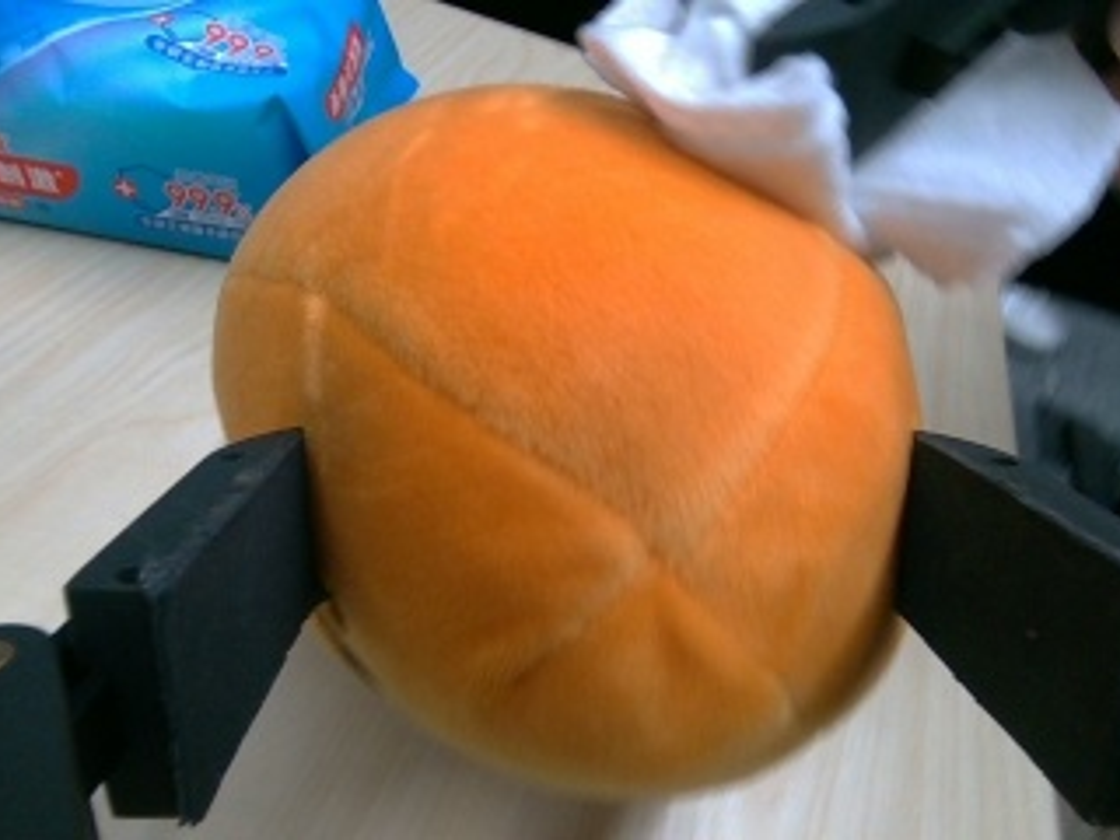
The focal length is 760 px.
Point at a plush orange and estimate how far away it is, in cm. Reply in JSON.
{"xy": [575, 351], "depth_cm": 8.3}
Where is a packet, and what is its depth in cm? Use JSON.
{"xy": [110, 117], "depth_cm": 21.6}
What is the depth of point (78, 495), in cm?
18.8
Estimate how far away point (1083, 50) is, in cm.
11.8
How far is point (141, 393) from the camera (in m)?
0.213
